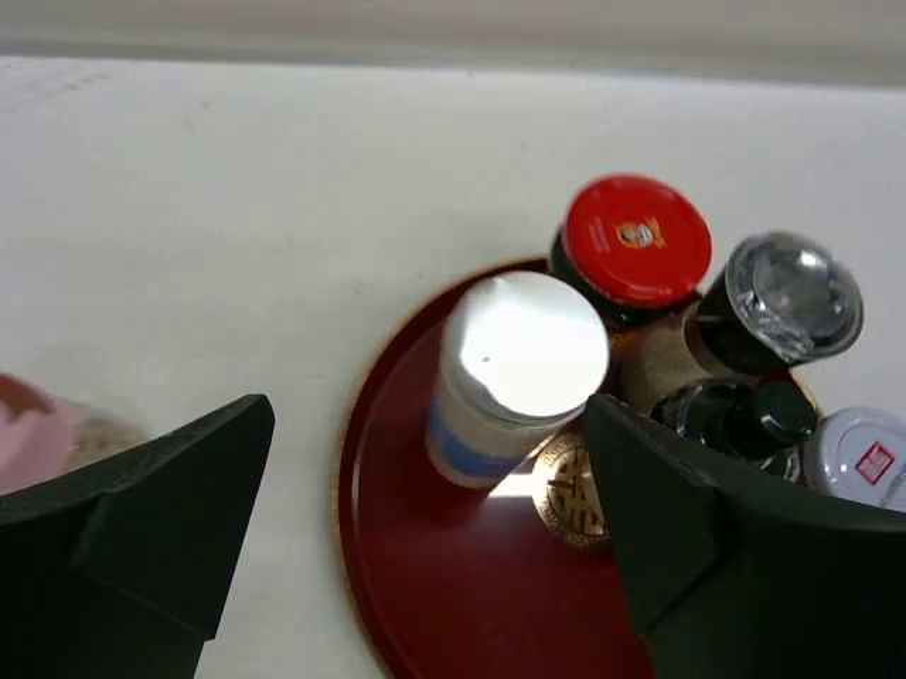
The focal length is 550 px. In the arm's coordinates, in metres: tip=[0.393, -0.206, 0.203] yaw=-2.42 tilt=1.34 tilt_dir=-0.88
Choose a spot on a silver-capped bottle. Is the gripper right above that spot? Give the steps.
Silver-capped bottle: pixel (517, 347)
Where the gripper would land: (394, 517)
Gap right in the image: about 0.035 m
Gap up in the image: about 0.036 m
Image right, in the arm's axes = (cos(yaw), sin(yaw)) = (cos(-2.42), sin(-2.42)) = (-0.751, -0.661)
Image up, in the arm's axes = (-sin(yaw), cos(yaw)) = (0.661, -0.751)
Move = gap right * image right + gap up * image up = 0.035 * (-0.751, -0.661) + 0.036 * (0.661, -0.751) = (-0.002, -0.050) m
Target = tip + move = (0.393, -0.206) + (-0.002, -0.050) = (0.391, -0.256) m
Distance to move = sqrt((-0.002)^2 + (-0.050)^2) = 0.050 m
Lined up (within 0.02 m)? 0.050 >= 0.02, so no
